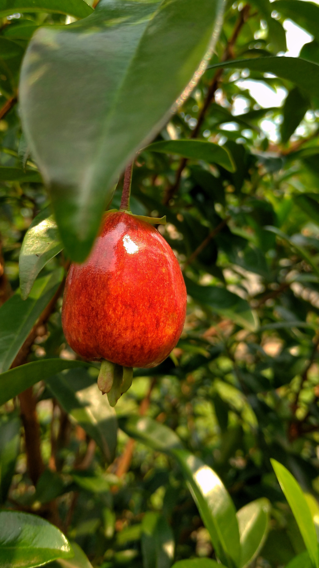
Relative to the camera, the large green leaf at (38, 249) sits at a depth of 84 millimeters.
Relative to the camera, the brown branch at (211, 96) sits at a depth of 136 millimeters.
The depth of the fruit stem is 94 millimeters.
